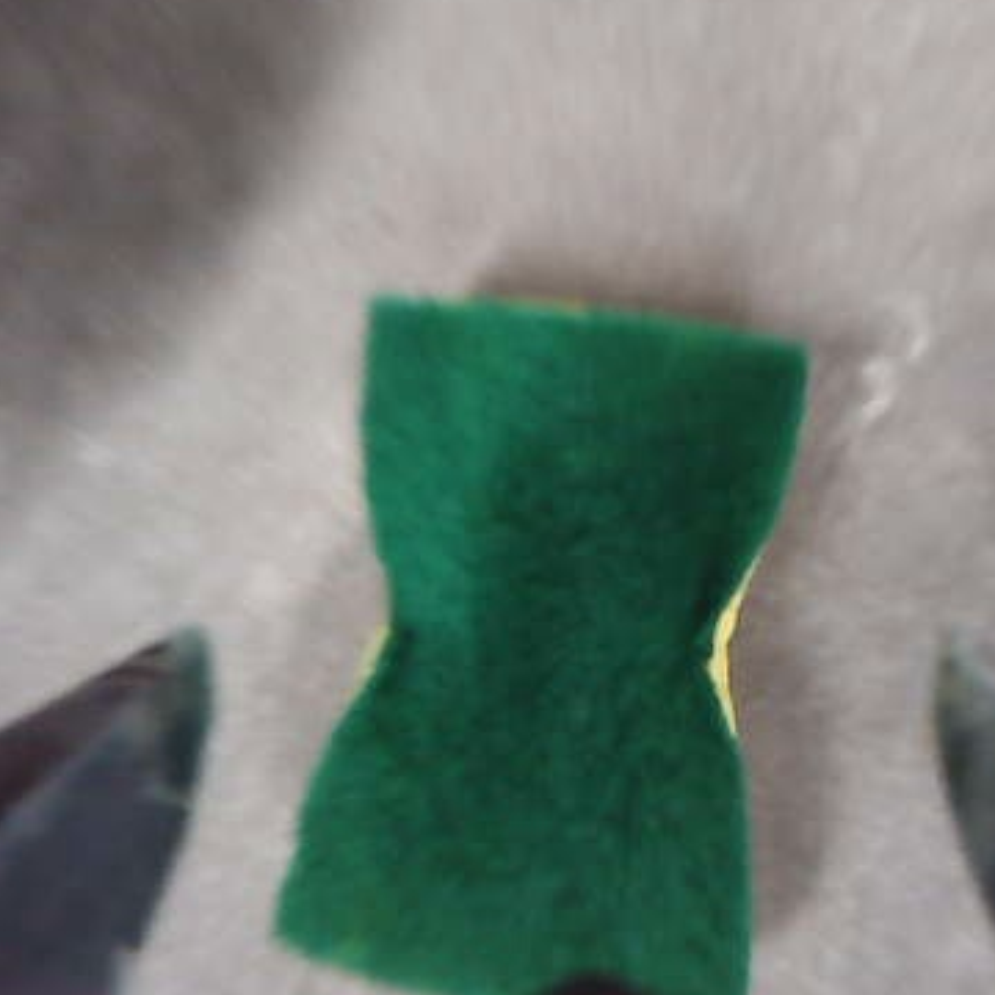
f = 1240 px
1. to get to the sponge, which way does the gripper go and how far on each axis
Round it. Say it as you would aloud.
left zero inches / down two inches / forward two inches
